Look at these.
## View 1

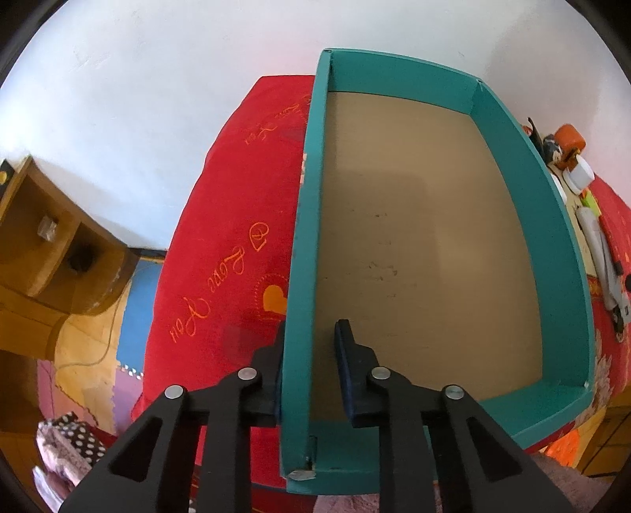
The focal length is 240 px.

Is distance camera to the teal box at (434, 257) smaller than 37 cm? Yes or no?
yes

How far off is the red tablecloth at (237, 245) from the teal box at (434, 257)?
The teal box at (434, 257) and the red tablecloth at (237, 245) are 13.6 cm apart.

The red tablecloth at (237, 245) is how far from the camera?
The red tablecloth at (237, 245) lies at roughly 16.2 cm from the camera.

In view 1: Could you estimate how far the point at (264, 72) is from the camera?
Measured from the camera, the point at (264, 72) is 26.2 cm away.

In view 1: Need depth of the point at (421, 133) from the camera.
The depth of the point at (421, 133) is 19.9 cm.

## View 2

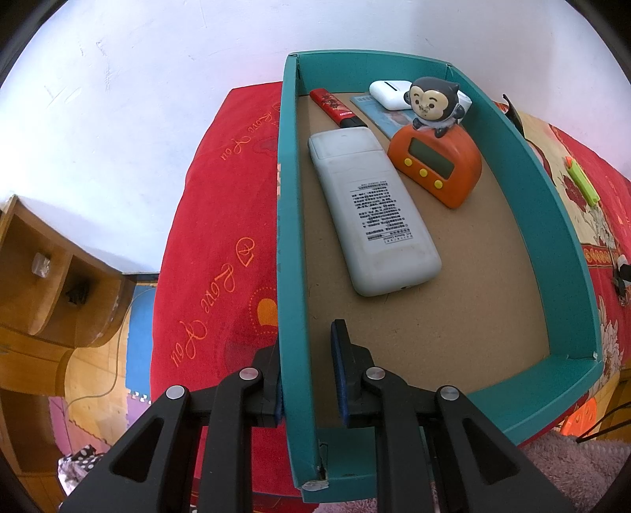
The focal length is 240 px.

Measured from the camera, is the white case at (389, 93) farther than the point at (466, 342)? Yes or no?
yes

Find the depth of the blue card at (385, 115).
The distance between the lens and the blue card at (385, 115) is 19.5 cm.

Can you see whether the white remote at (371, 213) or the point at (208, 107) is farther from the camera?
Comparing the point at (208, 107) and the white remote at (371, 213), the more distant object is the point at (208, 107).

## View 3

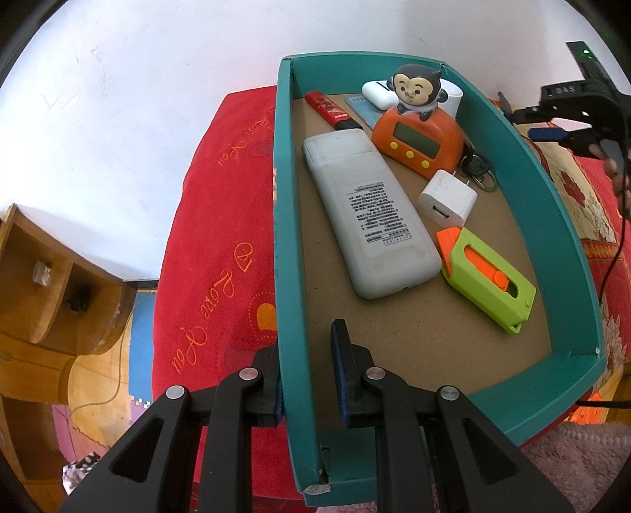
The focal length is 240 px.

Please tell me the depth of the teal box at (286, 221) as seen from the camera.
The estimated depth of the teal box at (286, 221) from the camera is 9.9 cm.

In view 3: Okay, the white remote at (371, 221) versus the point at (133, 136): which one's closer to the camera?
Comparing the white remote at (371, 221) with the point at (133, 136), the nearer to the camera is the white remote at (371, 221).

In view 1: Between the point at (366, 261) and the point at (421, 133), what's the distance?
Measured in 3D, the distance from the point at (366, 261) to the point at (421, 133) is 15.7 cm.

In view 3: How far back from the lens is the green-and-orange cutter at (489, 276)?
Relative to the camera, the green-and-orange cutter at (489, 276) sits at a depth of 11.8 cm.

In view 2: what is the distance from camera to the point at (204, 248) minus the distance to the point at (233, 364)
Measured from the camera, the point at (204, 248) sits behind the point at (233, 364) by 3.0 cm.

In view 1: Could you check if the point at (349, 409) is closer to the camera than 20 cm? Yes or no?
yes

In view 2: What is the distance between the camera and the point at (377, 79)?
From the lens, the point at (377, 79) is about 20.0 cm away.

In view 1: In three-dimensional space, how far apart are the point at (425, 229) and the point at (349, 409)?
The distance from the point at (425, 229) to the point at (349, 409) is 13.5 cm.

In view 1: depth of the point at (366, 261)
Looking through the camera, the point at (366, 261) is about 15.0 cm away.

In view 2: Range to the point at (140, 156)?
The estimated depth of the point at (140, 156) from the camera is 34.0 cm.

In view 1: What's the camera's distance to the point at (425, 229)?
The z-distance from the camera to the point at (425, 229) is 15.9 cm.

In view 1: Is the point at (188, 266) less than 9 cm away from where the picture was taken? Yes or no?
no

